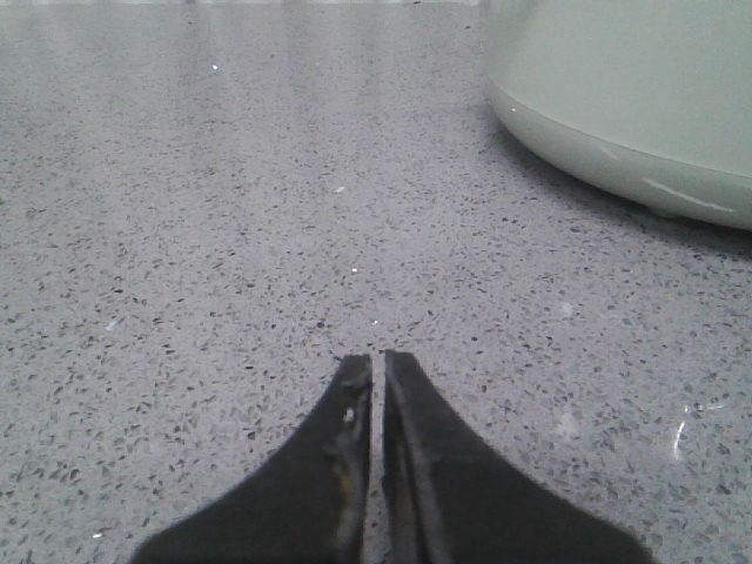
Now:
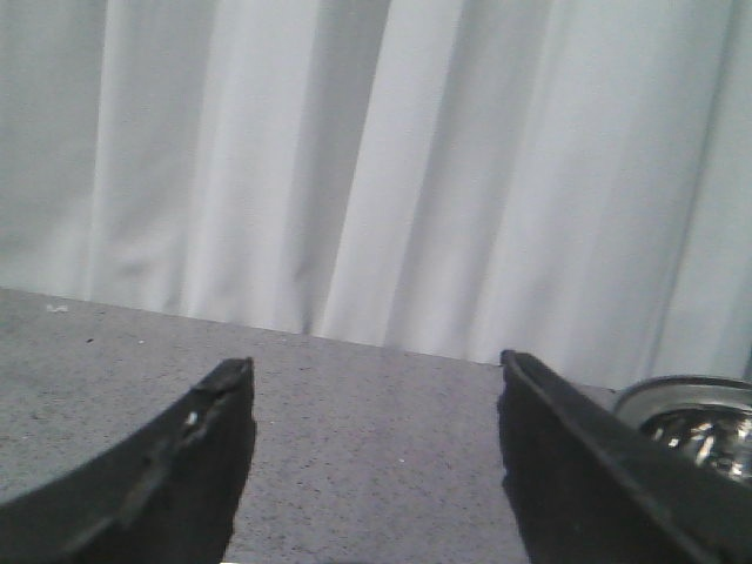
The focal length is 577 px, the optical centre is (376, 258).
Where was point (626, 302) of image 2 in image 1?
out of view
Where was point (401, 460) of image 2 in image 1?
[315, 63]
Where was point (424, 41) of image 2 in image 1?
out of view
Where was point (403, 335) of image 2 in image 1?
out of view
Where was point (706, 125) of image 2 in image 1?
out of view
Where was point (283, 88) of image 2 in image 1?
out of view
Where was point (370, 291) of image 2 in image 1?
out of view
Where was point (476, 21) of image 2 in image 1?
out of view
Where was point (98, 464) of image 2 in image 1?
on the gripper
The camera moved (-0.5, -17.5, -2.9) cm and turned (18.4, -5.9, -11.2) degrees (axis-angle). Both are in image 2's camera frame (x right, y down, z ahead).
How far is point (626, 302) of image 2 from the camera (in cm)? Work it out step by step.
Same point in image 1: out of view, so can't triangulate
Depth by eye ~ 61.9 cm
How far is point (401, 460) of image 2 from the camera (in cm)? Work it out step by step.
Same point in image 1: (315, 63)
Lens distortion: small
With the camera's turn undone = (315, 63) rotated by (-18.4, 5.9, 11.2) degrees = (396, 253)
Shift in y = 253 - 460 = -207 px
Pixels from centre = 253 - 258 = -5 px
Depth = (focal length * move down - pixels from centre * move ahead) / shift = (577 * (-17.5) - (-5) * (-2.9)) / (-207) = (-10097.5 - 14.5) / (-207) = -10112 / (-207) = 48.9 cm
